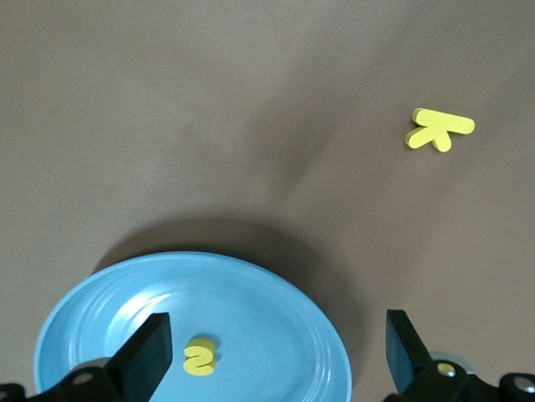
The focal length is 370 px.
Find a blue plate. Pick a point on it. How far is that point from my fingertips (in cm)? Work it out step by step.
Where the fingertips would meet: at (280, 318), depth ~ 16.4 cm
Blue plate: at (280, 349), depth ~ 24.2 cm
Ahead = object depth - fingertip depth = 24.2 - 16.4 = 7.8 cm
Right of the fingertips ~ -0.5 cm
Down from the fingertips ~ 5.1 cm
Distance = sqrt(ahead**2 + right**2 + down**2) = sqrt(7.8**2 + (-0.5)**2 + 5.1**2) = 9.3 cm
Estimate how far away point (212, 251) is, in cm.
22.5
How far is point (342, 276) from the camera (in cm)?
23.3
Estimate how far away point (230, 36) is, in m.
0.19
